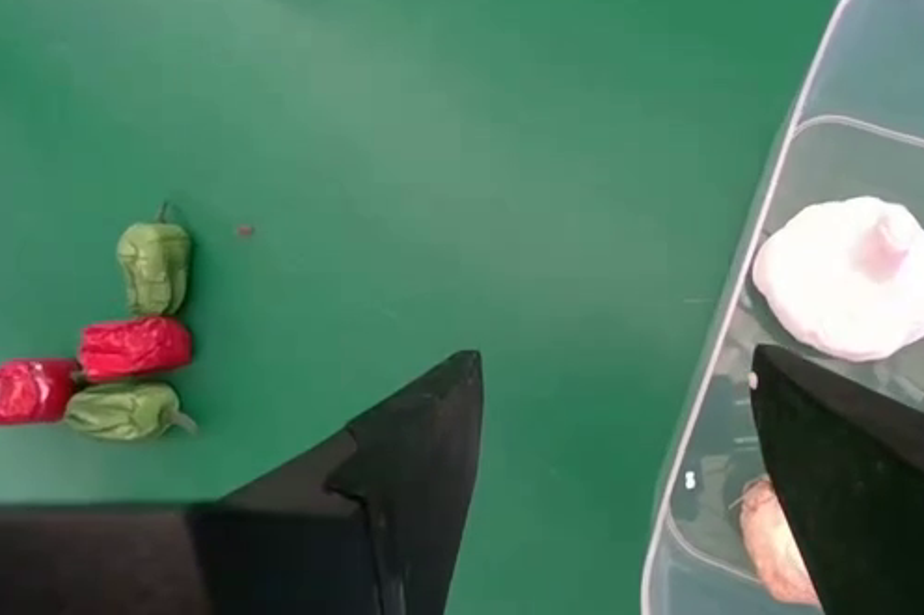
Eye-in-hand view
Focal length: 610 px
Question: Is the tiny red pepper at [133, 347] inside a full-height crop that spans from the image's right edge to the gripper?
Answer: no

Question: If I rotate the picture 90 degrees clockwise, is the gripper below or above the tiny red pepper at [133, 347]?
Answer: below

